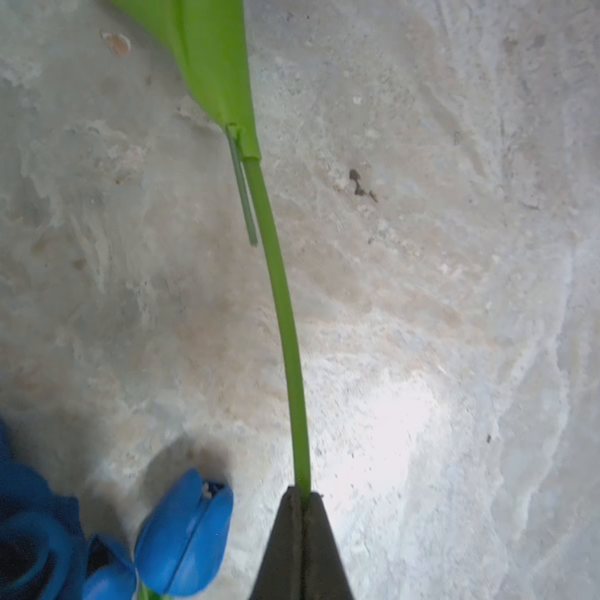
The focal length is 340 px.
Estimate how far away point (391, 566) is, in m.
0.166
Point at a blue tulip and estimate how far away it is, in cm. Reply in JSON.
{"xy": [180, 544], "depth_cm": 13.3}
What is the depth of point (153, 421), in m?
0.154
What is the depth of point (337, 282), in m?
0.152
